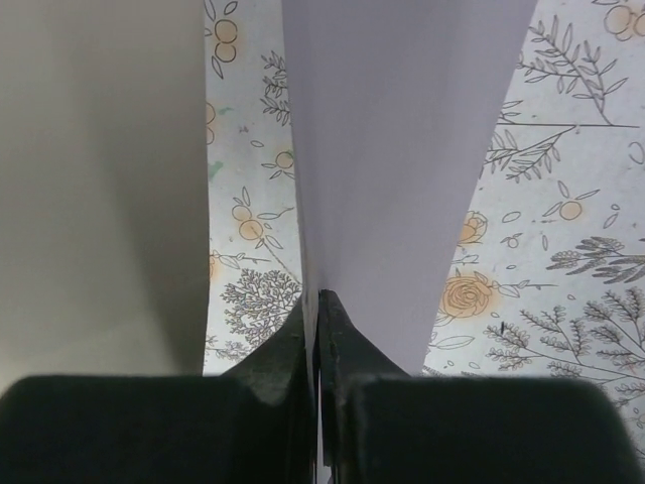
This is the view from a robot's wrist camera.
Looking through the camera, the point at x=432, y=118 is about 0.18 metres away.
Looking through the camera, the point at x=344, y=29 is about 0.17 metres away.
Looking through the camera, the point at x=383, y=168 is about 0.20 metres away.
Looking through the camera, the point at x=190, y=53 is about 0.18 metres away.
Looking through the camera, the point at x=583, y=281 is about 0.21 metres away.
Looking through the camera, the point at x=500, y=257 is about 0.21 metres away.
